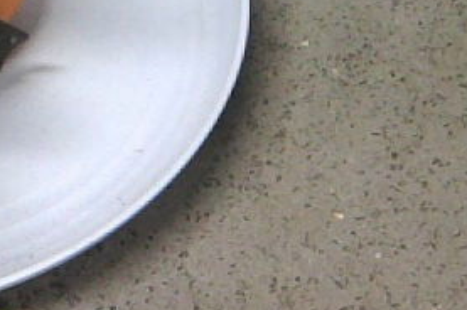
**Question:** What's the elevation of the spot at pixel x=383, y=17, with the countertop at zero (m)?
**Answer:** 0.000 m.

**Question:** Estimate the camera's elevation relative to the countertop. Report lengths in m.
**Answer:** 0.259 m.

